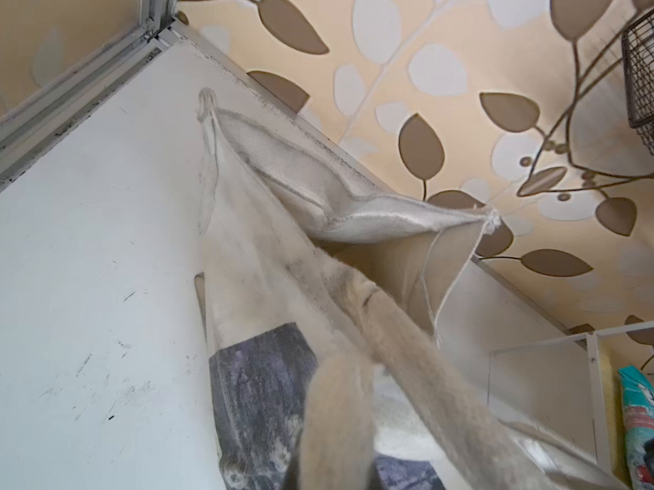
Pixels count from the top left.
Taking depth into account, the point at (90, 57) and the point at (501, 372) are 75.7 cm apart.
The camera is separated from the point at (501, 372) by 58.4 cm.
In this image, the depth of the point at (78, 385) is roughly 31.5 cm.
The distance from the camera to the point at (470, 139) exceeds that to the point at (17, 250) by 19.9 cm.
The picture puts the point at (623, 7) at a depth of 36.5 cm.
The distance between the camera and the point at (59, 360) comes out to 31.6 cm.
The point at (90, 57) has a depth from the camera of 47.6 cm.
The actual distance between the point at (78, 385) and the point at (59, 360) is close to 2.8 cm.
